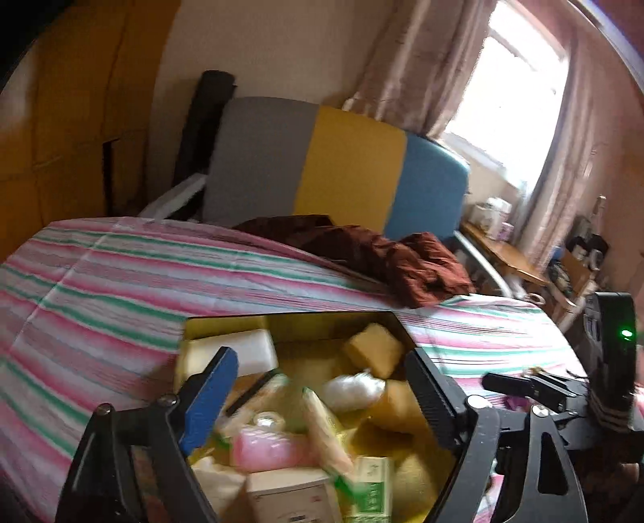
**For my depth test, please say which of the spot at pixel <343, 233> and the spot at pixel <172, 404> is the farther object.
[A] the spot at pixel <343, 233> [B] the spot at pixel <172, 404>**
A

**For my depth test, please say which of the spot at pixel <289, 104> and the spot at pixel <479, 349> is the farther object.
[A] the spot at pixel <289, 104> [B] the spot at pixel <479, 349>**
A

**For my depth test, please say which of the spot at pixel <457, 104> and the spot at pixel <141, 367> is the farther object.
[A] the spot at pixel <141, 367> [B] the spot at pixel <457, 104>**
B

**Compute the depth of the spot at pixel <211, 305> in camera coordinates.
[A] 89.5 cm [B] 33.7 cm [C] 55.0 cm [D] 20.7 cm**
B

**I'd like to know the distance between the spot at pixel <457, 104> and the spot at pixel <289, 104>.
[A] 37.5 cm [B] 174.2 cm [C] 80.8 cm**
C

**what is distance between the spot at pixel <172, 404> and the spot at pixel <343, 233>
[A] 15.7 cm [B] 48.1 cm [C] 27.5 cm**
B

